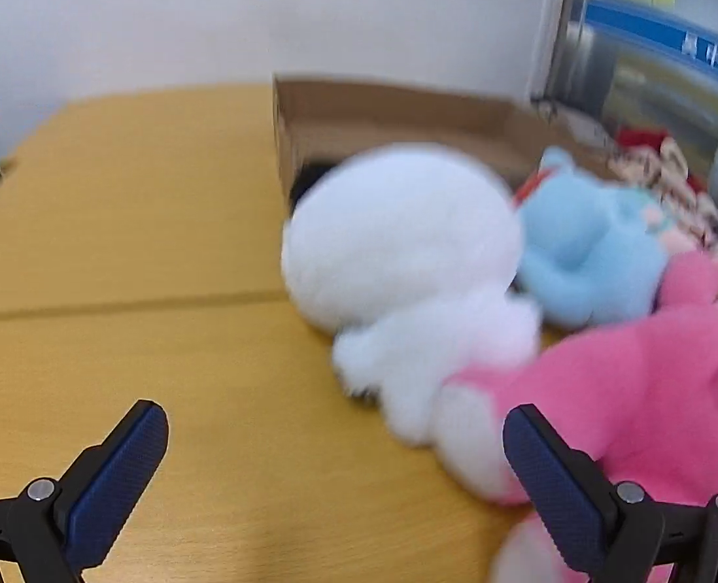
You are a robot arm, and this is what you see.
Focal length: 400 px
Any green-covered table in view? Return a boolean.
False

If I'm looking through this camera, how far away is the yellow table located at column 102, row 224?
30.6 cm.

